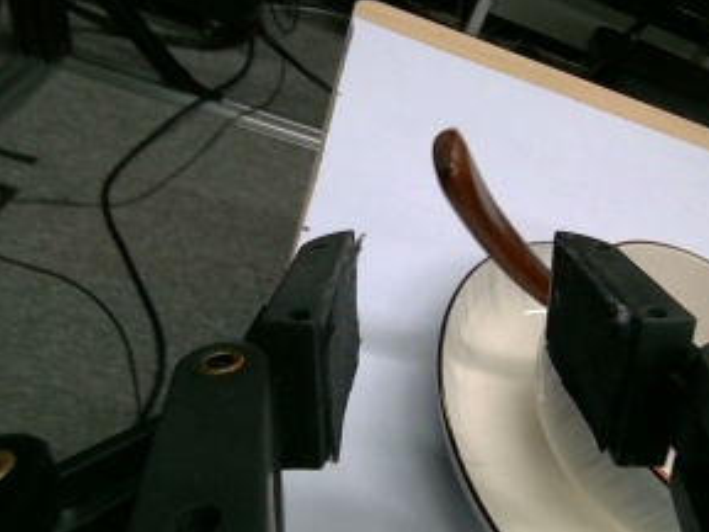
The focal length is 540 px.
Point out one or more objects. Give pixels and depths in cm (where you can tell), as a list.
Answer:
- glossy ceramic plate (491,397): 21.1 cm
- polished wooden spoon (488,213)

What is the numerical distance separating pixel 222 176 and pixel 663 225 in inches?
41.16

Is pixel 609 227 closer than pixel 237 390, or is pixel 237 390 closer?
pixel 237 390

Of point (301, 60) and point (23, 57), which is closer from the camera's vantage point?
point (23, 57)

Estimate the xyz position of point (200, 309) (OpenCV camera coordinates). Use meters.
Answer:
(-0.276, 0.079, 1.016)

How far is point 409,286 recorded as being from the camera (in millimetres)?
254

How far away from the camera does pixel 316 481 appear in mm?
183

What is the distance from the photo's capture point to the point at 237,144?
1.333 m

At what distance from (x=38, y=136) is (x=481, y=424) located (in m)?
1.247

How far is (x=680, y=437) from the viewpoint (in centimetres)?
7.1

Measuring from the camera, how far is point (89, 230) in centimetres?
106.3

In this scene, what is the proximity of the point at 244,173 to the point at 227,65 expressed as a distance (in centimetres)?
44.7

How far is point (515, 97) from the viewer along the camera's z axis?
16.37 inches

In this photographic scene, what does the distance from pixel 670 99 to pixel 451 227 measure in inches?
45.05

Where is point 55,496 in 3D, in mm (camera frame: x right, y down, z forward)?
(-34, 26, 65)

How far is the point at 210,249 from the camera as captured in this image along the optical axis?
1110mm

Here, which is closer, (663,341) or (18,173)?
(663,341)

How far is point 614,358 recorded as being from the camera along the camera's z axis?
0.076 metres
